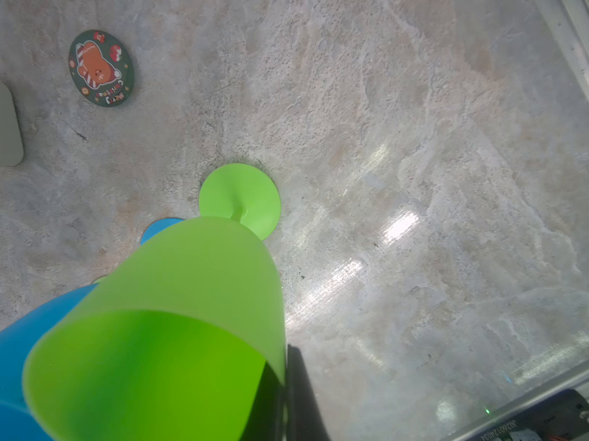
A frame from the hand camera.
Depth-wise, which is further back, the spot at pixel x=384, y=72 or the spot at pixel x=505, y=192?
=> the spot at pixel x=505, y=192
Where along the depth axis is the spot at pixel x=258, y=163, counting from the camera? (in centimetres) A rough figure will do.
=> 22 cm
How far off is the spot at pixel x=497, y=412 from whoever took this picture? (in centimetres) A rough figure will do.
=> 33 cm
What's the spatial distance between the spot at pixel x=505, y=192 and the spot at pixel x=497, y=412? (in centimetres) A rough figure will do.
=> 29 cm
